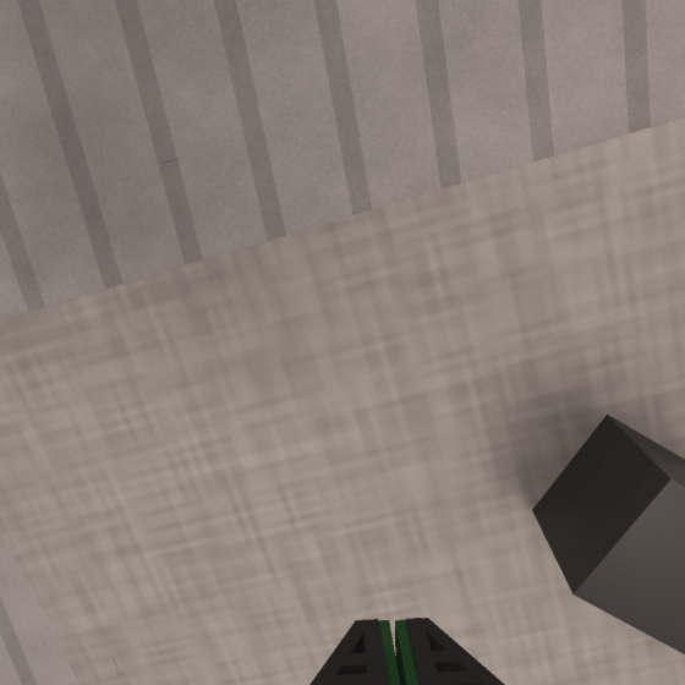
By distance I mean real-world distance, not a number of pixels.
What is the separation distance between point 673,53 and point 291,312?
11.3 cm

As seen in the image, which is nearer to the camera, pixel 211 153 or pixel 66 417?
pixel 211 153

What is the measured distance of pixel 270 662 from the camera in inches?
7.68

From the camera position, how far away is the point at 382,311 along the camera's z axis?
0.523 feet

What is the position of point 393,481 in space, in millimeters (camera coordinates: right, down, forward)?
(15, 41, 174)

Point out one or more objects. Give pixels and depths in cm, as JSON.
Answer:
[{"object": "cube", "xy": [622, 530], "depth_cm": 13.6}]

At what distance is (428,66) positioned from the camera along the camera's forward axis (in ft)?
0.467

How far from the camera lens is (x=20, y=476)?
179 mm

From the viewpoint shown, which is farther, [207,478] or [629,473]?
[207,478]

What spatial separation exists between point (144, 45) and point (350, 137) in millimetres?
55

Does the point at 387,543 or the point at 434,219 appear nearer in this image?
the point at 434,219

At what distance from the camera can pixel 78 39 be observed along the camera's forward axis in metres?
0.144

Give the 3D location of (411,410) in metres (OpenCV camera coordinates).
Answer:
(0.020, 0.019, 0.167)

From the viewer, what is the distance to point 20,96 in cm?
14.8

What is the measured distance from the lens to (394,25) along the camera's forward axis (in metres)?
0.140

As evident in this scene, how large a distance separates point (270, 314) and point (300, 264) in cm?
1.6

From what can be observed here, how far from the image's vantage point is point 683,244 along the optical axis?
0.496 feet
